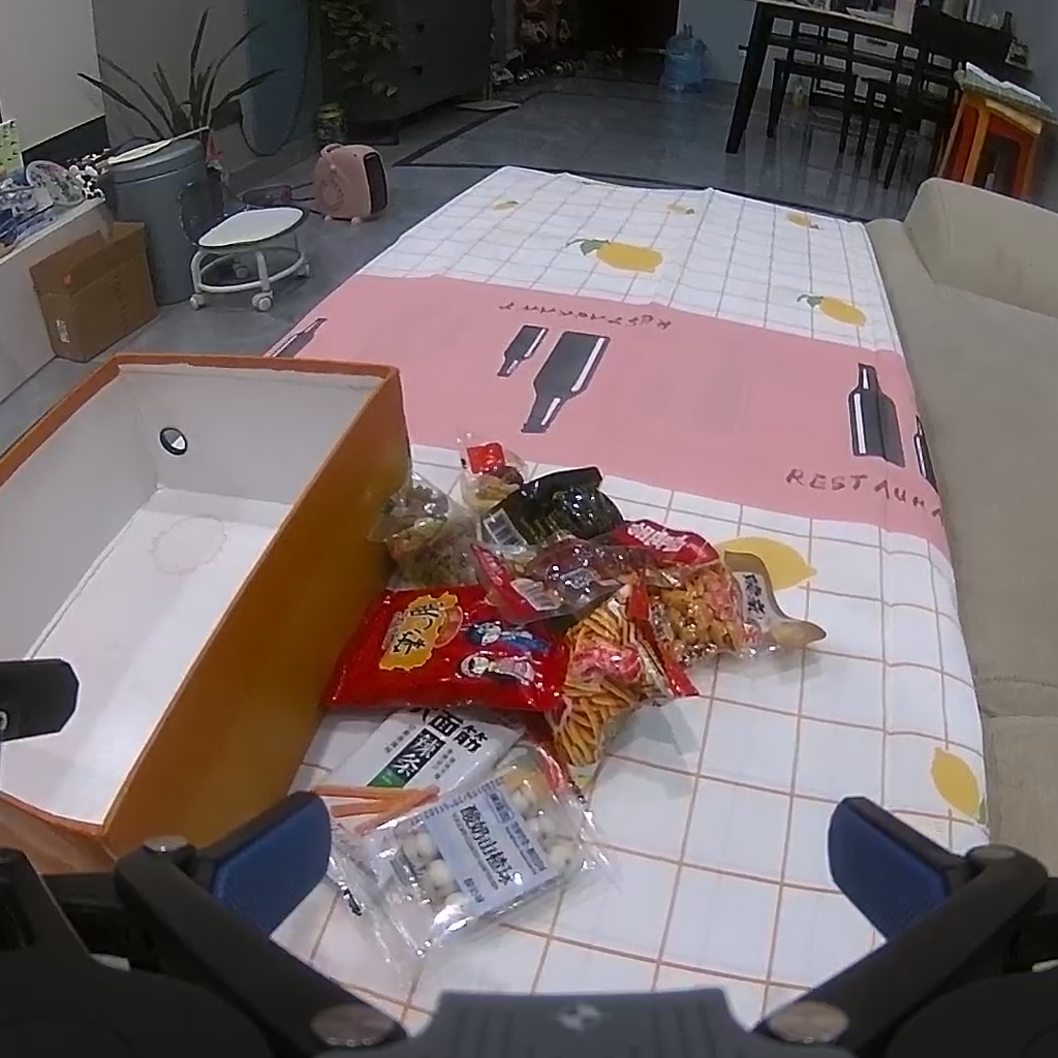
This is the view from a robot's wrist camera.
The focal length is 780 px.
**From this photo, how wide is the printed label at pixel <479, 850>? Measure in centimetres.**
Approximately 3.9 centimetres.

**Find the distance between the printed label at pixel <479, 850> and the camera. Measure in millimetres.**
Approximately 319 millimetres.

